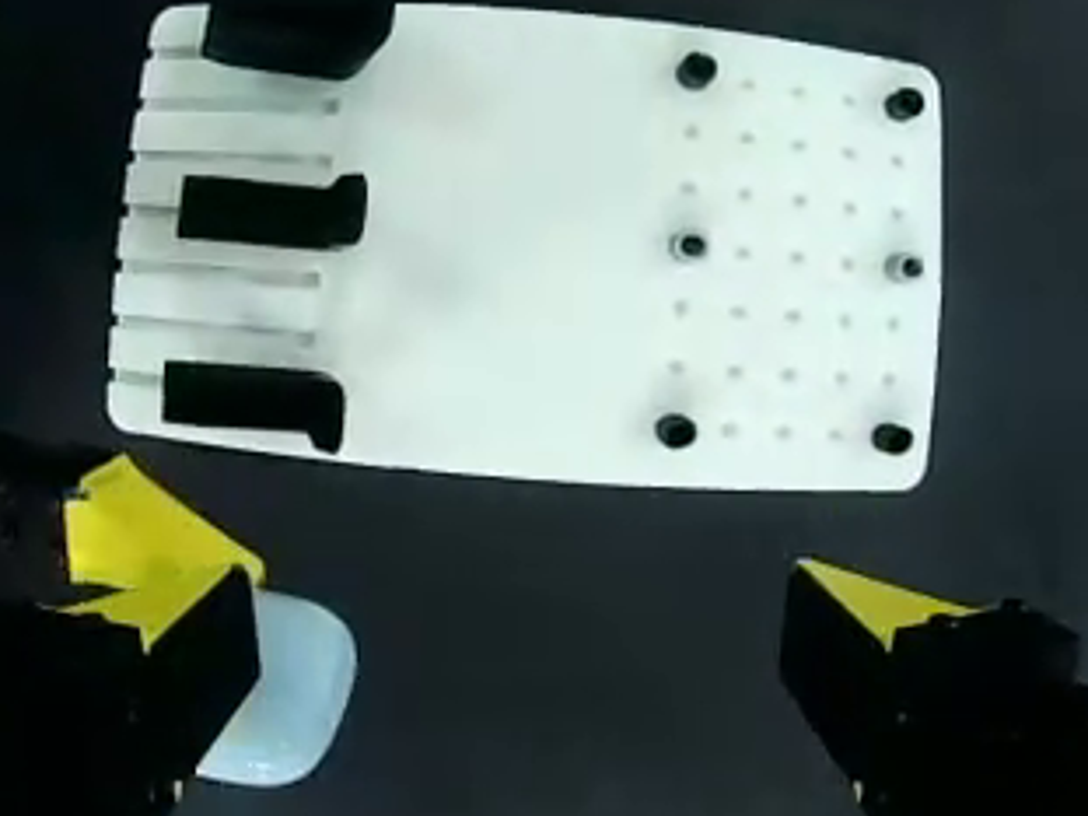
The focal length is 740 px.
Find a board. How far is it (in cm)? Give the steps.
Pixel: (519, 253)
Edge pixels: (513, 476), (548, 12)
Apparent size = sqrt((548 - 513)**2 + (476 - 12)**2) = 465 px
Physical size ~ 15.7 cm
Distance = focal length * physical size / apparent size = 740 * 15.7 / 465 = 25.0 cm
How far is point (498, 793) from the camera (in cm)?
24.3
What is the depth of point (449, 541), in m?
0.243
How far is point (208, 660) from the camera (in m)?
0.083
